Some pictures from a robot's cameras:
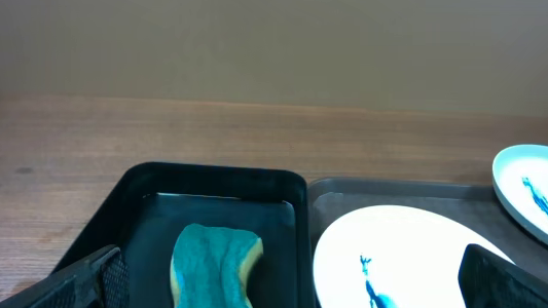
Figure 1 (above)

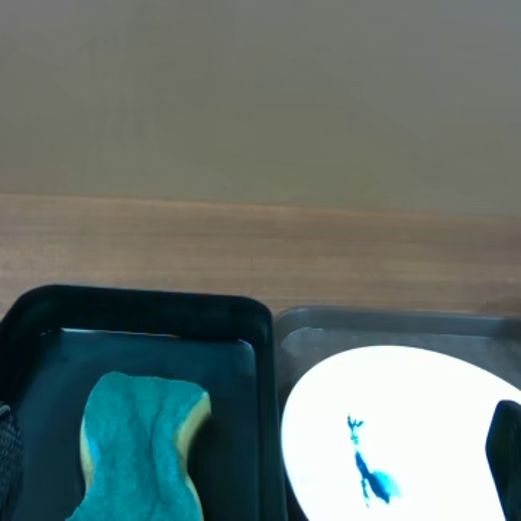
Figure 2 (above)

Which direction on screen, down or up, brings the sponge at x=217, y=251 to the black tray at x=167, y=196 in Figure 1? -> up
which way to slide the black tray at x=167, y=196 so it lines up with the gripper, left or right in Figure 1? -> right
